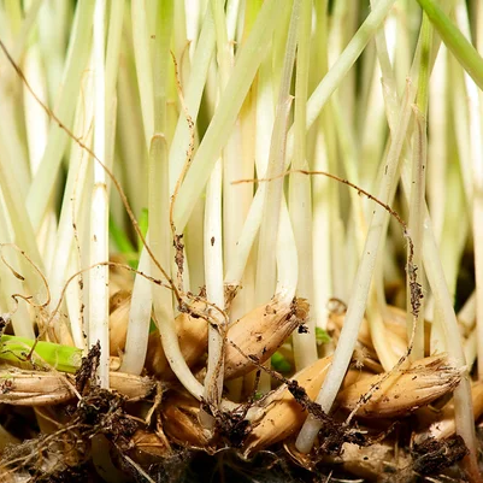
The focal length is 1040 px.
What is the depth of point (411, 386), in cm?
6.2
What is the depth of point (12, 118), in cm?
6.9
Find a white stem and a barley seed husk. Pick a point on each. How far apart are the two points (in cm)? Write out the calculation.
White stem: pixel (358, 284), depth: about 6.1 cm
Barley seed husk: pixel (62, 388), depth: about 6.1 cm
Offset across the image: about 1.9 cm
Depth offset = 6.1 - 6.1 = 0.0 cm
Distance = sqrt(offset across the image^2 + depth offset^2) = sqrt(1.9^2 + 0.0^2) = 1.9 cm
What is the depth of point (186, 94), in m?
0.064
